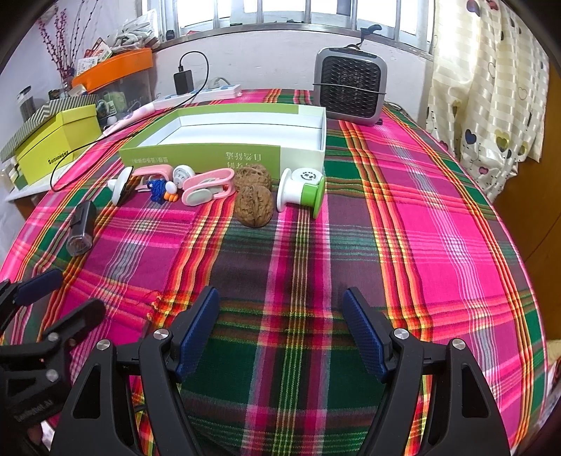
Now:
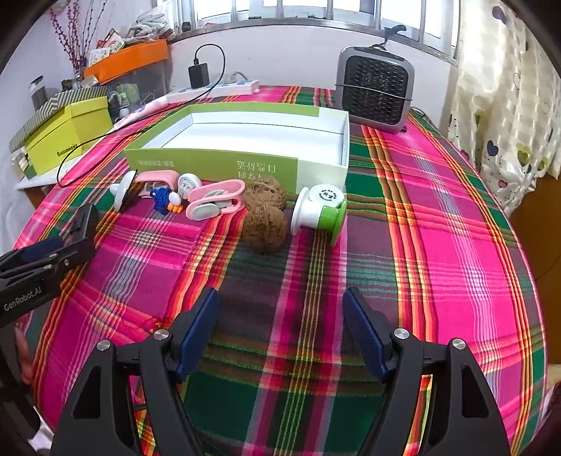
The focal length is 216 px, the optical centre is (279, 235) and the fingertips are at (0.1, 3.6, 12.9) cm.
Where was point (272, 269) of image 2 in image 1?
[262, 240]
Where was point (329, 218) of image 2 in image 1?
[310, 194]
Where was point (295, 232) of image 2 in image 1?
[281, 208]
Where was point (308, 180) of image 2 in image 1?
[290, 165]
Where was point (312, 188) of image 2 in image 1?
[294, 171]
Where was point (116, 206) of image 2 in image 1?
[114, 200]
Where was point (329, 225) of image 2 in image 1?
[310, 199]
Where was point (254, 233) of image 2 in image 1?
[244, 208]
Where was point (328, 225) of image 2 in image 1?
[310, 199]
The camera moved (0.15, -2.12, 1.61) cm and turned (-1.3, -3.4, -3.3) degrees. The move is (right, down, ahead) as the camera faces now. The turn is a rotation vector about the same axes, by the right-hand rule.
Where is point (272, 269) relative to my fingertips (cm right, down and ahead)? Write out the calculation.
Same point in image 1: (262, 240)
Lens distortion: small
Without the rotation = (262, 240) rotated by (1.3, 3.4, 3.3) degrees = (275, 234)
Disparity in y = 234 - 269 = -35 px
Pixels from centre = 234 - 235 = -1 px
Depth = (focal length × move down - pixels from centre × move ahead) / disparity = (216 × (-2.12) - (-1) × 1.61) / (-35) = (-457.92 - (-1.61)) / (-35) = -456.31 / (-35) = 13.0 cm
Right of the camera = (x - centre x) × depth / focal length = (272 - 279) × 13.0 / 216 = -0.4 cm
Down from the camera = (y - centre y) × depth / focal length = (269 - 235) × 13.0 / 216 = 2.0 cm
From the fingertips = (right, down, depth) - fingertips = (-0.4, 2.0, 13.0) - (0.1, 3.6, 12.9) = (-0.5, -1.6, 0.1) cm
Would the fingertips close on that exact spot? maybe
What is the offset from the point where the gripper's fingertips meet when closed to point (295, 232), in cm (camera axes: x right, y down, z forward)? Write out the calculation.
Same point in image 1: (281, 208)
Lens distortion: small
Without the rotation = (281, 208) rotated by (1.3, 3.4, 3.3) degrees = (296, 203)
Disparity in y = 203 - 232 = -29 px
Pixels from centre = 203 - 235 = -32 px
Depth = (focal length × move down - pixels from centre × move ahead) / disparity = (216 × (-2.12) - (-32) × 1.61) / (-29) = (-457.92 - (-51.52)) / (-29) = -406.4 / (-29) = 14.0 cm
Right of the camera = (x - centre x) × depth / focal length = (295 - 279) × 14.0 / 216 = 1.0 cm
Down from the camera = (y - centre y) × depth / focal length = (232 - 235) × 14.0 / 216 = -0.2 cm
From the fingertips = (right, down, depth) - fingertips = (1.0, -0.2, 14.0) - (0.1, 3.6, 12.9) = (0.9, -3.8, 1.1) cm
Would the fingertips close on that exact spot? no
